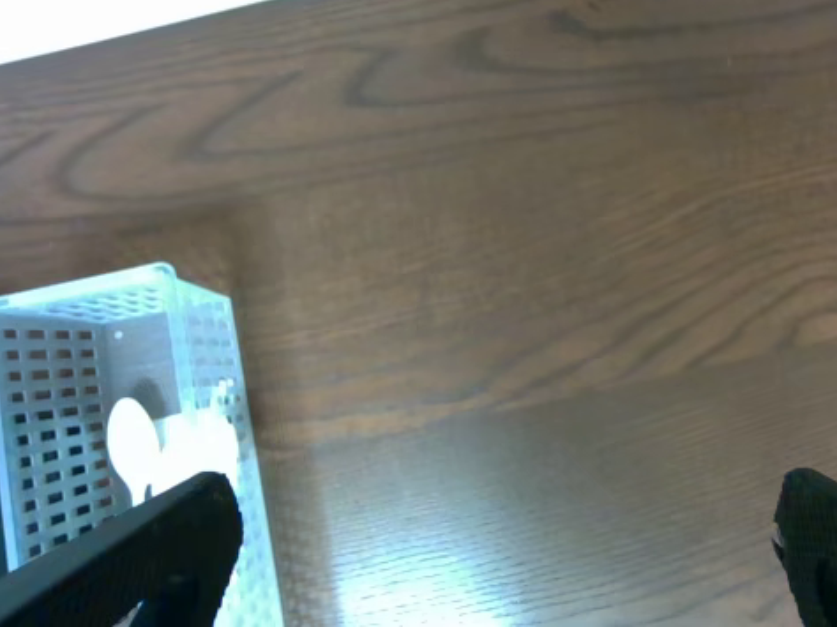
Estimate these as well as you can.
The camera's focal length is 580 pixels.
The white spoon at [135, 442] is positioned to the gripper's left.
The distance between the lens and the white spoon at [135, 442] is 0.41 m.
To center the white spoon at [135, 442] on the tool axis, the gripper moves 0.26 m to the left and 0.19 m down.
